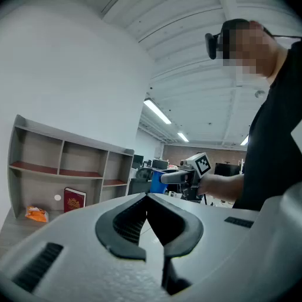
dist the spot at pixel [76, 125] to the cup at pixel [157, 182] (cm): 66.8
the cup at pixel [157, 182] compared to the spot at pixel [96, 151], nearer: cup at pixel [157, 182]
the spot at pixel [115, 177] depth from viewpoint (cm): 82.3
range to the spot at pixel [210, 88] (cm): 144.5
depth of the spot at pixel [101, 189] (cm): 58.2
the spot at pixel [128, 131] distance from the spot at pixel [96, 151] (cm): 38.8
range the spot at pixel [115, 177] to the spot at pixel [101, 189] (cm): 24.4
